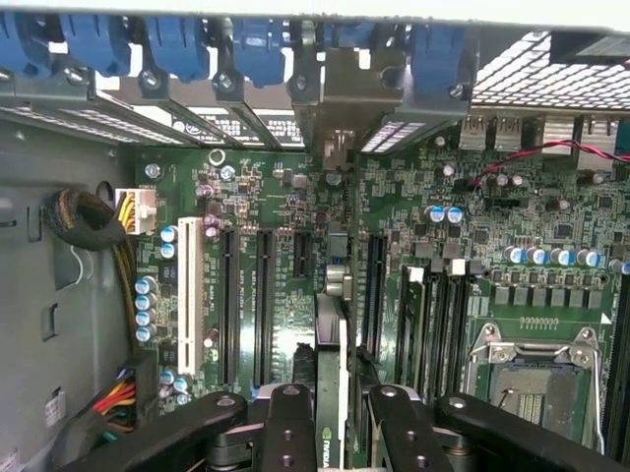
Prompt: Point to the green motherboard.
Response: x=285, y=197

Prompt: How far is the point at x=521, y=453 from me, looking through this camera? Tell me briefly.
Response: The depth is 3.1 inches.

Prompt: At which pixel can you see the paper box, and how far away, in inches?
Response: I can't see the paper box here.

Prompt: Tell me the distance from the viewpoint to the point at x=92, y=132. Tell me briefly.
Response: Estimated at 6.3 inches.

